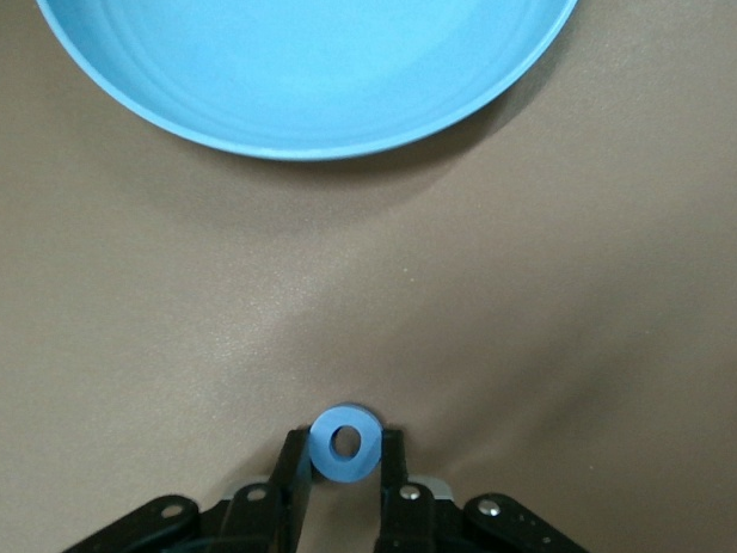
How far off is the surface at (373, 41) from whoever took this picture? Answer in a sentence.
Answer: The distance from the camera to the surface at (373, 41) is 17.7 centimeters.
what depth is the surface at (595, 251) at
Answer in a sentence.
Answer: Relative to the camera, the surface at (595, 251) sits at a depth of 16.7 centimeters.
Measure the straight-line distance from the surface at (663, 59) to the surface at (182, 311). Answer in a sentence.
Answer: The actual distance between the surface at (663, 59) and the surface at (182, 311) is close to 20.5 centimeters.
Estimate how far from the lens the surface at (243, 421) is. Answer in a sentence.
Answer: Seen from the camera, the surface at (243, 421) lies at a depth of 16.2 centimeters.
